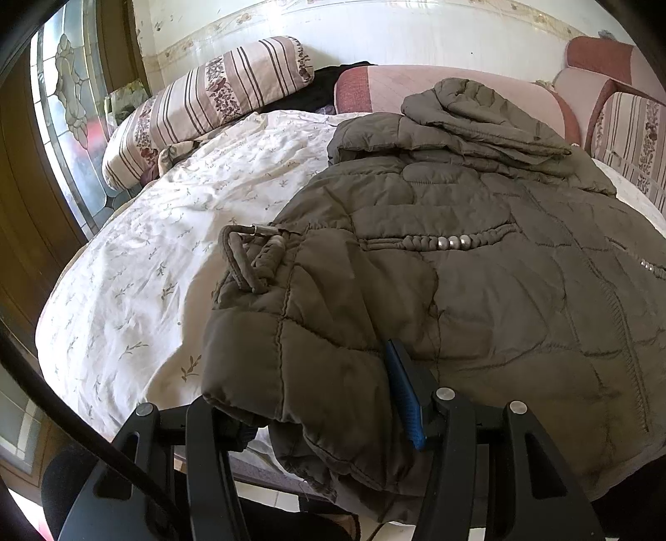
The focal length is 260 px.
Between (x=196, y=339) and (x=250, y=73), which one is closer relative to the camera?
(x=196, y=339)

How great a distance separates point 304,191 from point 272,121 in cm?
57.2

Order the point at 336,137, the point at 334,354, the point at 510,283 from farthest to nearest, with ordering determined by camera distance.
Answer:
the point at 336,137 → the point at 510,283 → the point at 334,354

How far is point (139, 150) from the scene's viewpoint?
55.4 centimetres

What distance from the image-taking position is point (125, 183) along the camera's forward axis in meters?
0.614

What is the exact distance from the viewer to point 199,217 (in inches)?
11.36

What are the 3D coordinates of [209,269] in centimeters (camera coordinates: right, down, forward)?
(-9.9, -0.7, 19.1)

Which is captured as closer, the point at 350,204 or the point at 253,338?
the point at 253,338

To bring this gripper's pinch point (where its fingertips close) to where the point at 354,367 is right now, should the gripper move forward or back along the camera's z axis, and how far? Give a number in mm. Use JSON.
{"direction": "back", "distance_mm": 38}

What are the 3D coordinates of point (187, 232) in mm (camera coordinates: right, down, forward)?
(-175, -57, 274)

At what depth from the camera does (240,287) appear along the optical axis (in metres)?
0.098

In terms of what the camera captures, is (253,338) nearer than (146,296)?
Yes

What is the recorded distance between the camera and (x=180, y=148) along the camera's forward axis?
0.571m

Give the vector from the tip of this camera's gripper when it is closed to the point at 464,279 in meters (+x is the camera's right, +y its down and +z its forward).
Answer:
(0.081, -0.034, 0.011)

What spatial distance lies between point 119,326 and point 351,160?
30.6cm

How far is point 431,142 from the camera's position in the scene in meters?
0.274

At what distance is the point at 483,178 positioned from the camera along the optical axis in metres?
0.245

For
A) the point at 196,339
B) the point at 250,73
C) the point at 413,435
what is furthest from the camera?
the point at 250,73

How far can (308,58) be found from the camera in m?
0.543

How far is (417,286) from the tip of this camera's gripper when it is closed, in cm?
5.7

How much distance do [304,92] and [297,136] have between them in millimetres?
245

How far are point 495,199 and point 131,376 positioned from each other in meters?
0.331

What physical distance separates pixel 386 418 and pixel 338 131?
38.8cm

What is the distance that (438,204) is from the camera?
206 millimetres

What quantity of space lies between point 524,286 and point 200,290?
0.222 m

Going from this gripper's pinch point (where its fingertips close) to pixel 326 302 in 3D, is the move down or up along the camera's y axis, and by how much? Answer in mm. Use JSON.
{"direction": "up", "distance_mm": 24}

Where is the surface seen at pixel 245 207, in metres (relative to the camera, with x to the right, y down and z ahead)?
(-0.106, -0.088, 0.297)
